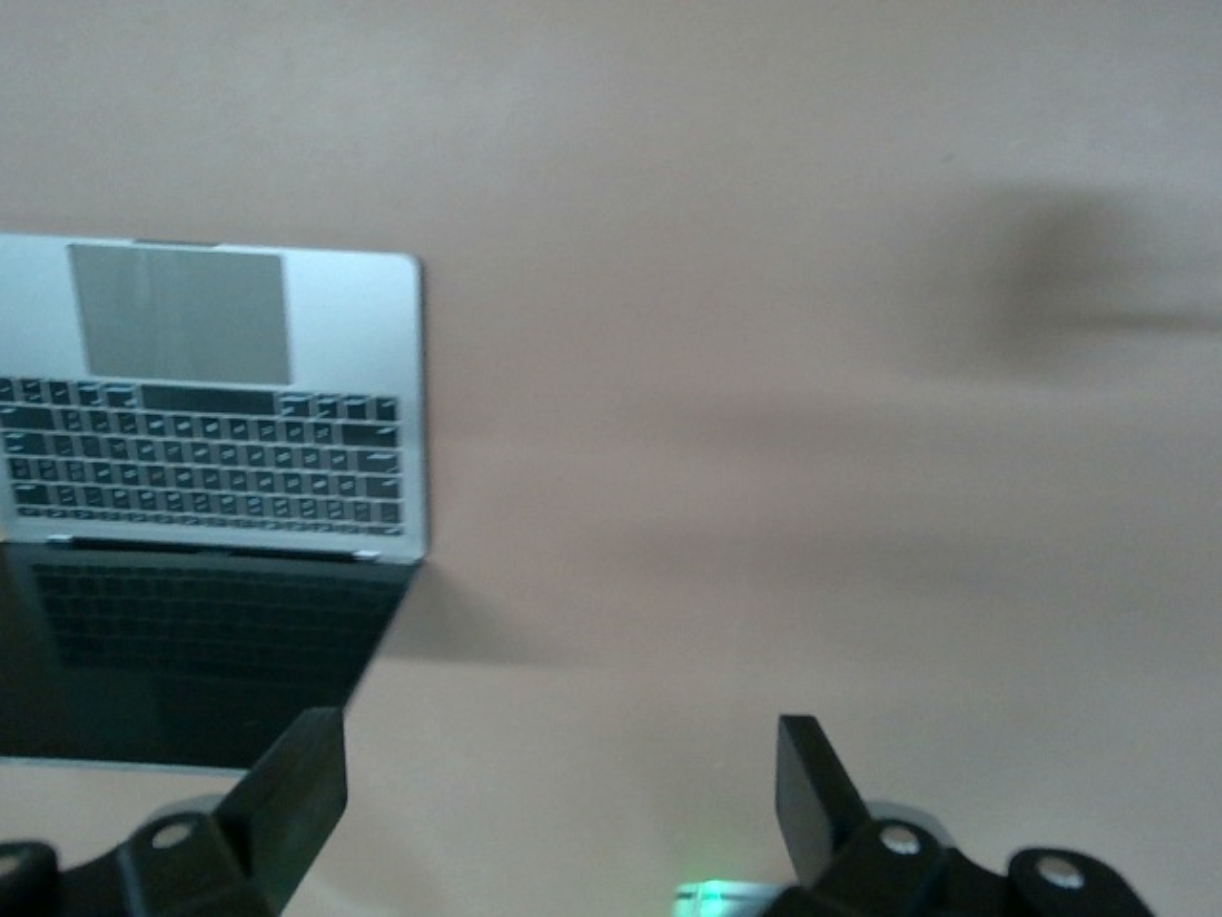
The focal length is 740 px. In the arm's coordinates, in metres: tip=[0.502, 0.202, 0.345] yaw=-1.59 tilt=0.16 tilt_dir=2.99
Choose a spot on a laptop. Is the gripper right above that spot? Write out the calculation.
Laptop: pixel (214, 514)
Going straight down, the gripper lands at: (605, 407)
Gap right in the picture ~ -0.276 m
Gap up in the picture ~ -0.074 m
Picture right, in the arm's axes = (cos(yaw), sin(yaw)) = (cos(-1.59), sin(-1.59)) = (-0.019, -1.000)
Picture up, in the arm's axes = (-sin(yaw), cos(yaw)) = (1.000, -0.019)
Move = gap right * picture right + gap up * picture up = -0.276 * (-0.019, -1.000) + (-0.074) * (1.000, -0.019) = (-0.069, 0.277) m
Goal = tip + move = (0.502, 0.202) + (-0.069, 0.277) = (0.433, 0.479) m
Length of the move = sqrt((-0.069)**2 + 0.277**2) = 0.285 m
Lined up (within 0.02 m)? 0.285 >= 0.02, so no
